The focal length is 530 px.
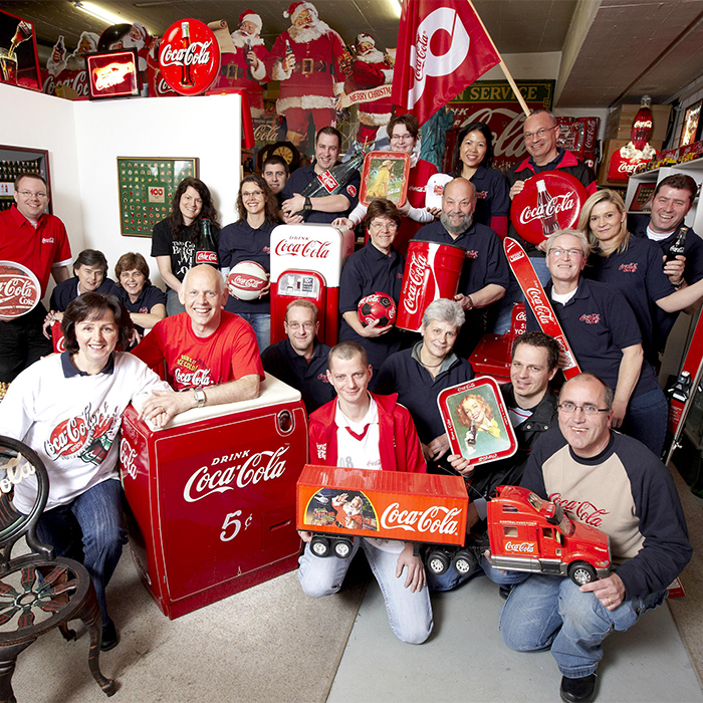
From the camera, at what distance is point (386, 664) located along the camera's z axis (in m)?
2.22

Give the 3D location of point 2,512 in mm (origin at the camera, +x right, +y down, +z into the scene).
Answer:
(-1369, 632, 2078)

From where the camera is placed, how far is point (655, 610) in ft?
8.46

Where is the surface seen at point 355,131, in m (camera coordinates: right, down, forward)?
(0.05, -2.99, 7.18)

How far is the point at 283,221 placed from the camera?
3.90 metres

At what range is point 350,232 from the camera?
3.66m

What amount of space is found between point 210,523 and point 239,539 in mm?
198

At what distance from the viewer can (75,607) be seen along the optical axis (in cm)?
183

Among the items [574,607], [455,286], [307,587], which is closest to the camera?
[574,607]

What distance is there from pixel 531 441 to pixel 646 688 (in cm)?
106

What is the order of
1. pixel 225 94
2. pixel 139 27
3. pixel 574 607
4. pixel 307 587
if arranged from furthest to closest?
pixel 139 27, pixel 225 94, pixel 307 587, pixel 574 607

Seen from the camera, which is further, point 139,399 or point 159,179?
point 159,179

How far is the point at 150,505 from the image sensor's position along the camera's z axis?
7.30 ft

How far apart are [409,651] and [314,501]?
0.84 metres

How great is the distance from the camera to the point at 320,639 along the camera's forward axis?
2342 mm

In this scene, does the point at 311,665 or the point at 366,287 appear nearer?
the point at 311,665

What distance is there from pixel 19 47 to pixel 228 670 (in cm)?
523

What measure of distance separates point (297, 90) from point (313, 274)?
170 inches

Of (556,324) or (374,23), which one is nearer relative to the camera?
(556,324)

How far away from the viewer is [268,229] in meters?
3.82

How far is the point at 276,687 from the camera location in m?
2.09

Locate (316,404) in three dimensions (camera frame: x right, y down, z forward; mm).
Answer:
(-208, 317, 3182)

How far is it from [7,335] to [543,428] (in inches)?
147
